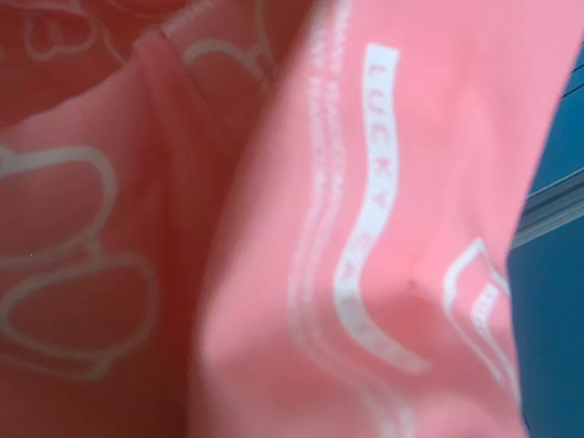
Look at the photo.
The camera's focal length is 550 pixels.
Q1. How far is it from point (497, 274) over to point (262, 413)? (Unit: cm)
A1. 4.2 cm

Q2. need distance point (238, 414) to point (546, 381)
(Unit: cm)
A2. 90.3 cm

Q3. Figure out whether point (546, 381) or point (238, 414) is nearer the camera.
A3. point (238, 414)

Q4. i need the depth for point (497, 274)
(Unit: cm)
A4. 9.3 cm

